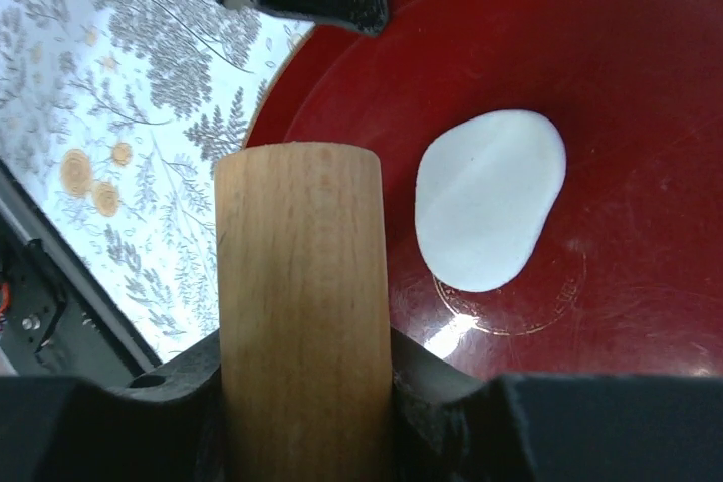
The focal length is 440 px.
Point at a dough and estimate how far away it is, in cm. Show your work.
Pixel: (493, 163)
Endpoints: (442, 282), (519, 110)
Span in the image = √((519 - 442)² + (282 - 110)²) = 188 px
Actual span ≈ 8.8 cm
Depth = focal length × actual span / span in the image = 440 × 8.8 / 188 = 20.6 cm
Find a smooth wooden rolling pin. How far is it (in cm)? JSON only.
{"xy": [298, 200], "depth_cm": 7.6}
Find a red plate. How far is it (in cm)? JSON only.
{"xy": [615, 305], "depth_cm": 19.4}
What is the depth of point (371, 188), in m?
0.08
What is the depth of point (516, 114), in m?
0.20
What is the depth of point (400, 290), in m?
0.24
